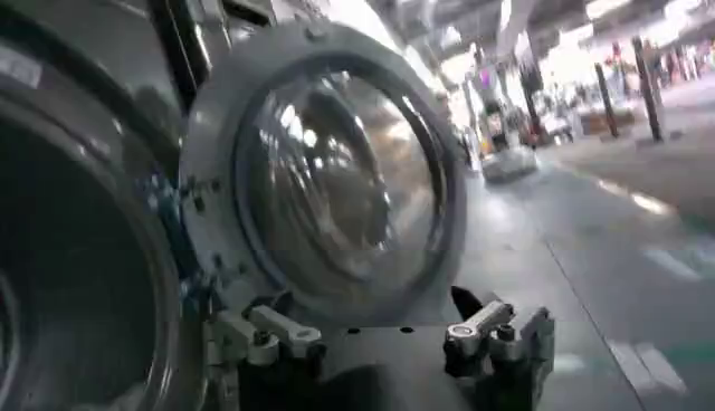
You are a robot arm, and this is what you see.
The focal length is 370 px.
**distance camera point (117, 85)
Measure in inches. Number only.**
16.6

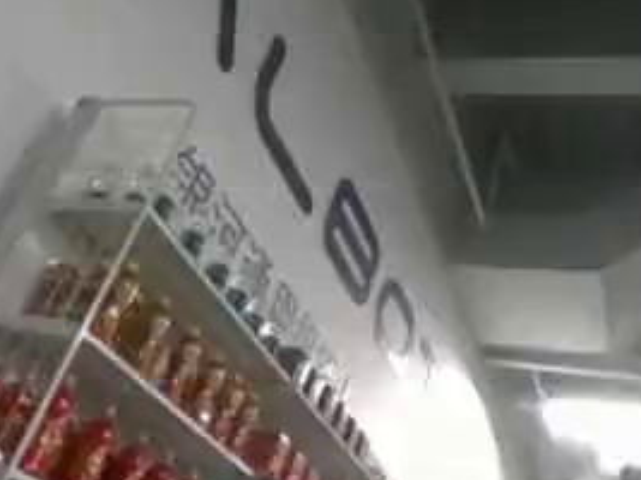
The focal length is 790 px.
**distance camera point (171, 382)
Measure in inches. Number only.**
69.3

